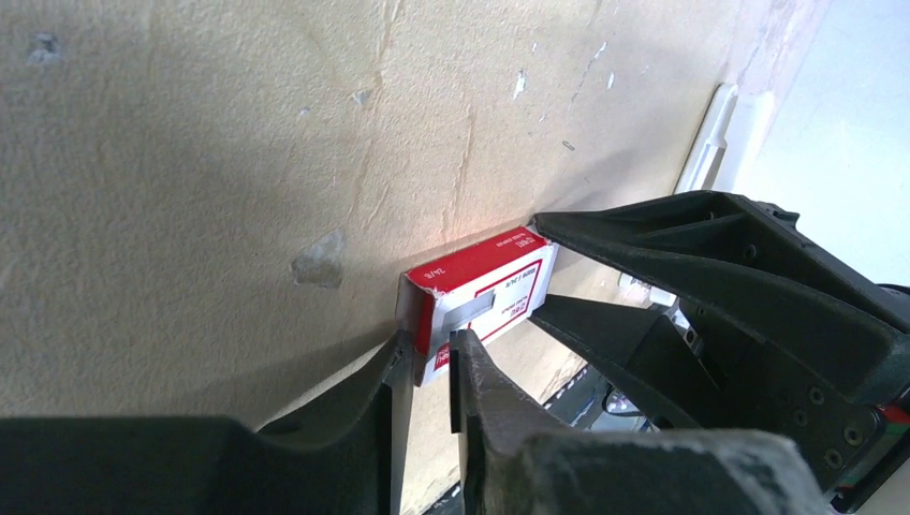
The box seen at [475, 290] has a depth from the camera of 15.6cm.
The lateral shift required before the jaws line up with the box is 1.2cm right.
